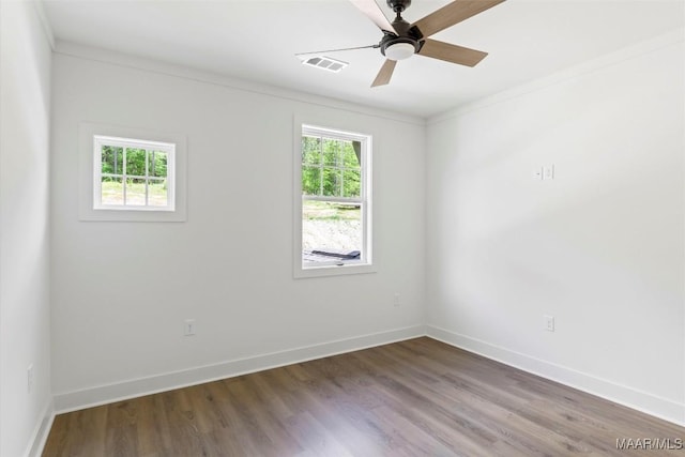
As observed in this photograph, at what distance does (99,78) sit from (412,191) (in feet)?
10.6

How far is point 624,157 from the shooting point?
2672 mm

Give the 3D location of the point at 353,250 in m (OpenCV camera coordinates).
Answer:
(0.13, 0.25, 4.07)

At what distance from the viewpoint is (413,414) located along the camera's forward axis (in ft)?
8.26

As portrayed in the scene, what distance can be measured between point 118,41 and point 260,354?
8.97ft

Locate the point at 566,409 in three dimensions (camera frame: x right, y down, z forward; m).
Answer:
(1.60, 1.29, 2.57)

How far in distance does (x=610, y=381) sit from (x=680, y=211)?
134 cm

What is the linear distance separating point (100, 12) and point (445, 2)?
2.10 m

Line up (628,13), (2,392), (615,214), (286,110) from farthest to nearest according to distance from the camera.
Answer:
(286,110) > (615,214) > (628,13) > (2,392)

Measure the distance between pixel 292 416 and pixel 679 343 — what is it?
2.65 meters

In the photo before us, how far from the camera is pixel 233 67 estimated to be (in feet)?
9.81

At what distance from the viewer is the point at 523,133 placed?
3.35m

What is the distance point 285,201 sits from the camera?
3.47 m

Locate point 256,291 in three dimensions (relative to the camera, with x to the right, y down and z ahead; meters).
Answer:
(-0.79, 0.58, 3.31)

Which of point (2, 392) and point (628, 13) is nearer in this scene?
point (2, 392)

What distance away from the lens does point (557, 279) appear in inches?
122

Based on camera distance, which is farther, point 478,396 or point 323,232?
point 323,232

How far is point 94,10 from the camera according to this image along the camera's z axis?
220cm

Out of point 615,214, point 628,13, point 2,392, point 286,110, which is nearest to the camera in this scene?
point 2,392

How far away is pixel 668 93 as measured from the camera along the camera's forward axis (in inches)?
97.1

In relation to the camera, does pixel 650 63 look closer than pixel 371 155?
Yes

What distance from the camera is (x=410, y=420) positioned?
2449mm

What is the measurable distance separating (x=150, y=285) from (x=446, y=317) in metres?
3.07
